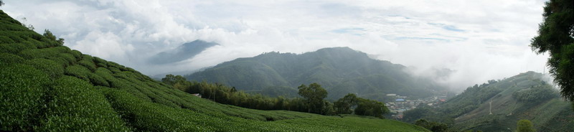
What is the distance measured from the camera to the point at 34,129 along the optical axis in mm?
9625

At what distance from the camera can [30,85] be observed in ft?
51.8

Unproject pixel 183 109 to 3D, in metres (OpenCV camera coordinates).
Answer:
(-10.58, 4.43, 25.83)

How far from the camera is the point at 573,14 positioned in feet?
35.4

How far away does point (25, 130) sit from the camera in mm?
9867

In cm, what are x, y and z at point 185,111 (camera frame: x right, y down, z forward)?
(-969, 435, 2416)

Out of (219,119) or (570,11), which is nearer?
(570,11)

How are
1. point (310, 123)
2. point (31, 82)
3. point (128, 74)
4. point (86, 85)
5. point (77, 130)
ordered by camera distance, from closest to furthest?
point (77, 130), point (31, 82), point (86, 85), point (310, 123), point (128, 74)

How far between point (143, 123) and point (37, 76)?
12118 millimetres

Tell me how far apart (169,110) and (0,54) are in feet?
59.5

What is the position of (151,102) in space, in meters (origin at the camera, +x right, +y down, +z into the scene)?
(-12.64, 3.45, 23.64)

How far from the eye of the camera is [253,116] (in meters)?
36.7

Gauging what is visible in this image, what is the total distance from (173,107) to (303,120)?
66.8 ft

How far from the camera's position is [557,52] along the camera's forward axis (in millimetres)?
12266

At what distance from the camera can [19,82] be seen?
50.5ft

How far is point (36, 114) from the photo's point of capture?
11484 mm

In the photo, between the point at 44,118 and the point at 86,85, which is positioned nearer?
the point at 44,118

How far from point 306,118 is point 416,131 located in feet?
66.7

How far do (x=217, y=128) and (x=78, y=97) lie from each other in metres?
8.19

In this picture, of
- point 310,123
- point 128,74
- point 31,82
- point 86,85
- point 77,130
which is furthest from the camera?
point 128,74

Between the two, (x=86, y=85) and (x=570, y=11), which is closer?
(x=570, y=11)

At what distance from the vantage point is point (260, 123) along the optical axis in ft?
77.8

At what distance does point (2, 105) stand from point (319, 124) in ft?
99.3
